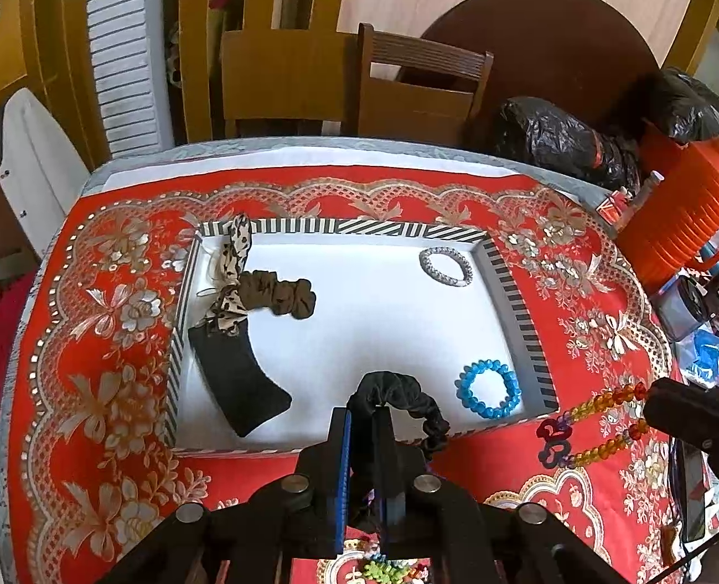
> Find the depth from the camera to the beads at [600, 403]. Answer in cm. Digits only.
13.0
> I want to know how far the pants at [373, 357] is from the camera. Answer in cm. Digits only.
pants not found
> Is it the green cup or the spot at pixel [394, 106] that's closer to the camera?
not in view
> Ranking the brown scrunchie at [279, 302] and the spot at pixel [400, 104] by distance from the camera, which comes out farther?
spot at pixel [400, 104]
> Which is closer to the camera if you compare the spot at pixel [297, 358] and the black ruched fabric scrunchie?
black ruched fabric scrunchie
